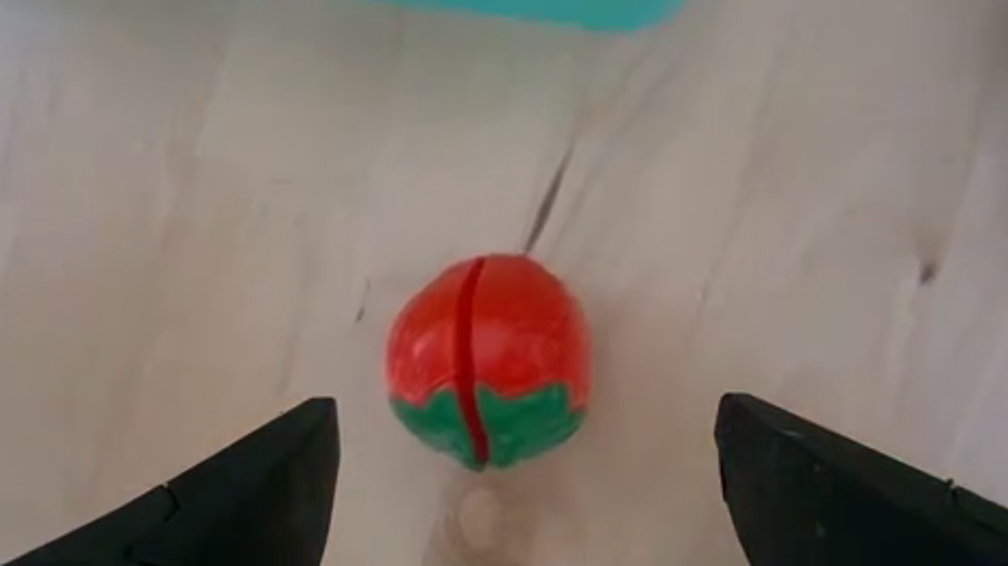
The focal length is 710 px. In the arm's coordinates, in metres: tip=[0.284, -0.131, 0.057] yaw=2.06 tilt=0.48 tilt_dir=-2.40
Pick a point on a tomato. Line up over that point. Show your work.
Tomato: pixel (486, 360)
Where the gripper would land: (515, 425)
Error right in the image ≈ -0.005 m
Error up in the image ≈ 0.012 m
Image right, in the arm's axes = (cos(yaw), sin(yaw)) = (cos(2.06), sin(2.06)) = (-0.470, 0.883)
Image up, in the arm's axes = (-sin(yaw), cos(yaw)) = (-0.883, -0.470)
Move = error right × image right + error up × image up = -0.005 × (-0.470, 0.883) + 0.012 × (-0.883, -0.470) = (-0.008, -0.010) m
Goal = tip + move = (0.284, -0.131) + (-0.008, -0.010) = (0.276, -0.141) m
Length of the move = √((-0.008)² + (-0.010)²) = 0.013 m
Lined up already (within 0.02 m)? 0.013 < 0.02, so yes
